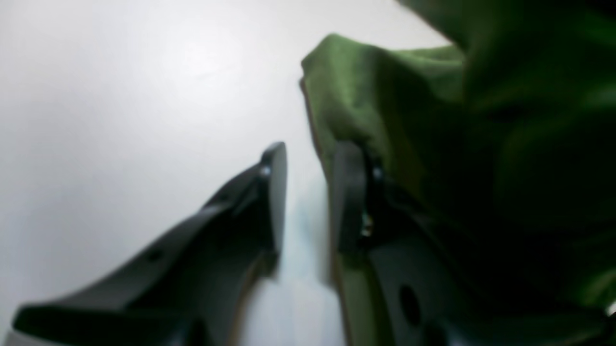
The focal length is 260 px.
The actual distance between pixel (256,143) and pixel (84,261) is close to 9.0 centimetres.
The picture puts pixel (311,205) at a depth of 13.7 centimetres.
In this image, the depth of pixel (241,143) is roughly 13.7 centimetres.
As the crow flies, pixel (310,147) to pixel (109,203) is 9.9 centimetres.
